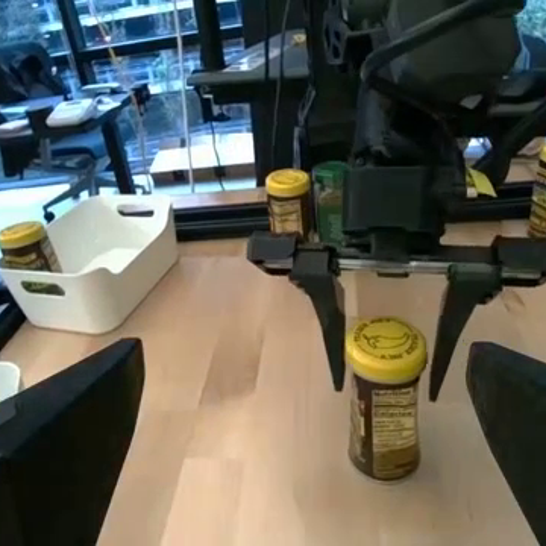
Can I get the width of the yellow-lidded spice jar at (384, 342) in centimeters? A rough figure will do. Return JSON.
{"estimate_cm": 4}
